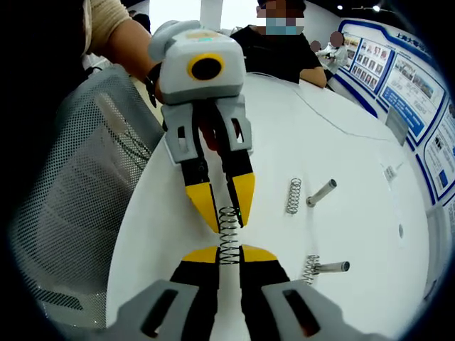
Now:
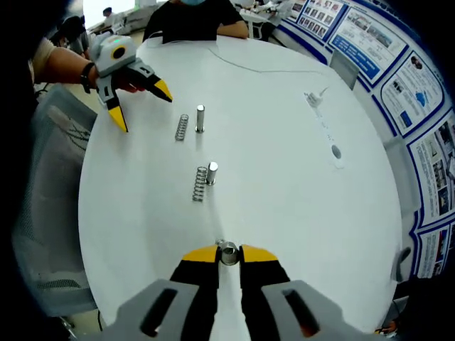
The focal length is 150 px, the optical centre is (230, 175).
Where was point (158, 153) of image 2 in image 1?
[261, 225]
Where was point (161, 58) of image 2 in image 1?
[247, 88]
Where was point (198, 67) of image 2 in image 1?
[293, 113]
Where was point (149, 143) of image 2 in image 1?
hidden
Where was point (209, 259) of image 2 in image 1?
on the gripper
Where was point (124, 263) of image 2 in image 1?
out of view
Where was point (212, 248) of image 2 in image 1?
on the gripper
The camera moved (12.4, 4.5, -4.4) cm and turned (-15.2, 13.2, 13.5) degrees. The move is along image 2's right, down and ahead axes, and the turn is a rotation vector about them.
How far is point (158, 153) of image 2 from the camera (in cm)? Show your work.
Match in image 1: (261, 225)
Lens distortion: too large to triangulate
Estimated depth ≈ 23.1 cm
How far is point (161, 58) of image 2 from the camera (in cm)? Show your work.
Match in image 1: (247, 88)
Lens distortion: too large to triangulate
Estimated depth ≈ 33.4 cm
